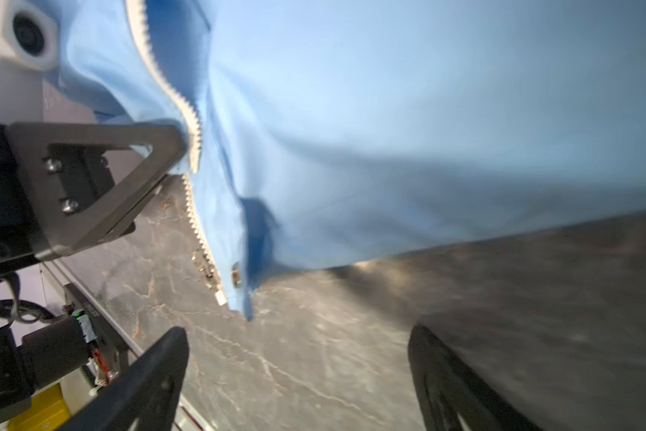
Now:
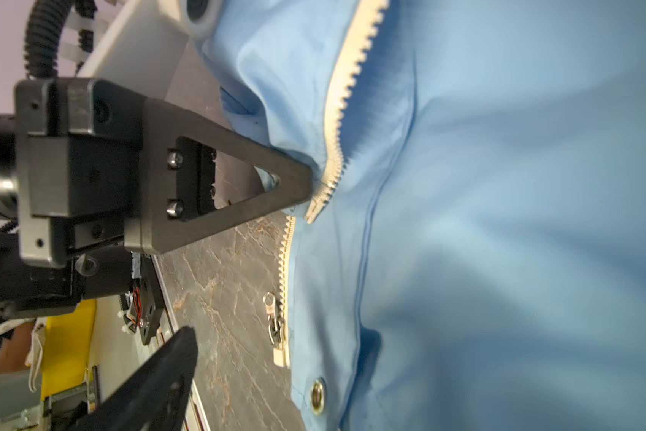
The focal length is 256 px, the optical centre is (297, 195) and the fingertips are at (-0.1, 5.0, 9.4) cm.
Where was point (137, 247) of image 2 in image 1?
[49, 253]
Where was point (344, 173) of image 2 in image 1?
[200, 116]
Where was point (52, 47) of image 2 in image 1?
out of view
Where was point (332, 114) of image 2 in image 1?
[147, 59]
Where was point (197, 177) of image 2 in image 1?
[89, 181]
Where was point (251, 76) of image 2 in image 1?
[86, 67]
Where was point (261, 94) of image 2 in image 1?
[101, 80]
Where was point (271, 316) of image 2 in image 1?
[202, 269]
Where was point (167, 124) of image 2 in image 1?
[32, 138]
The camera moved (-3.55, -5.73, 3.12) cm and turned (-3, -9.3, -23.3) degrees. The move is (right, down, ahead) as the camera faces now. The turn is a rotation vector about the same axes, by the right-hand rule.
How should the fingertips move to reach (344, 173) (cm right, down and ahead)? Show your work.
Same point in image 1: (200, 116)
Lens distortion: small
Without the rotation = (200, 116) rotated by (3, 9.3, 23.3) degrees = (283, 81)
Parallax in y = 81 − 173 = -92 px
Pixels from centre = 81 − 195 = -114 px
Depth = (focal length × move down − pixels from centre × move ahead) / parallax = (256 × (-5.73) − (-114) × 3.12) / (-92) = (-1466.88 − (-355.68)) / (-92) = -1111.2 / (-92) = 12.1 cm
Right of the camera = (x − centre x) × depth / focal length = (344 − 297) × 12.1 / 256 = 2.2 cm
Down from the camera = (y − centre y) × depth / focal length = (173 − 195) × 12.1 / 256 = -1.0 cm
From the fingertips = (right, down, depth) − fingertips = (2.2, -1.0, 12.1) − (-0.1, 5.0, 9.4) = (2.3, -6.0, 2.7) cm
Between the fingers? no
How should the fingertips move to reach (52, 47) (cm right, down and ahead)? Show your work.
Same point in image 1: out of view, so can't triangulate
Depth by eye ≈ 10.7 cm
Right of the camera ≈ -10.3 cm
Down from the camera ≈ -5.8 cm
From the fingertips = (right, down, depth) − fingertips = (-10.3, -5.8, 10.7) − (-0.1, 5.0, 9.4) = (-10.2, -10.8, 1.3) cm
Between the fingers? no
